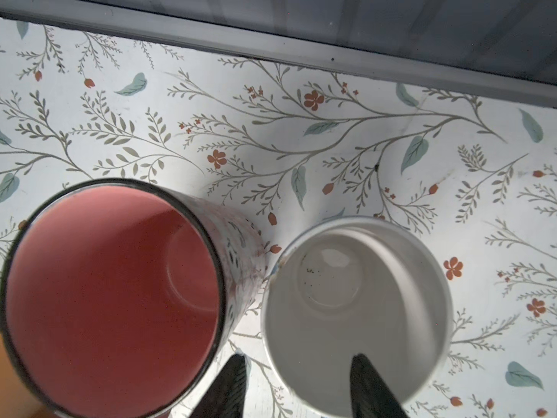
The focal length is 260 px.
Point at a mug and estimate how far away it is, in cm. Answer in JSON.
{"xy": [357, 295], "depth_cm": 20.7}
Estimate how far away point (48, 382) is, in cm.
10.0
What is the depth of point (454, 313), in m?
0.211
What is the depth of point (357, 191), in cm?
21.4
